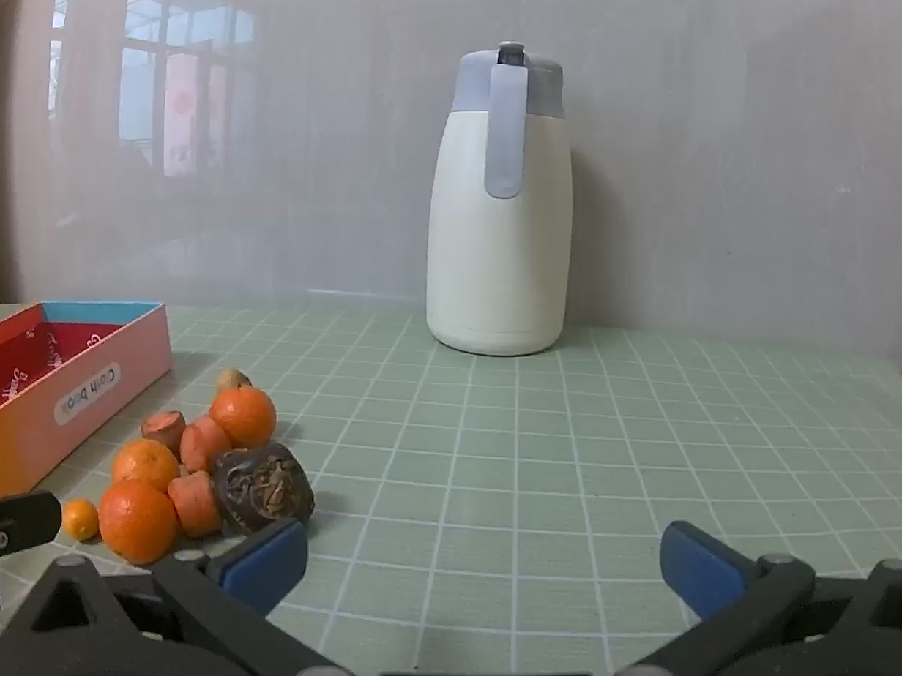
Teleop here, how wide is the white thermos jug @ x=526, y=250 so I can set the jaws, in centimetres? 12.4 centimetres
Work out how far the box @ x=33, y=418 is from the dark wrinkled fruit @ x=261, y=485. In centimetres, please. 17.8 centimetres
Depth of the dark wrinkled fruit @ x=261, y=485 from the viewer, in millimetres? 235 millimetres
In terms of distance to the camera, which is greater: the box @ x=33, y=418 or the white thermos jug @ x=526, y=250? the white thermos jug
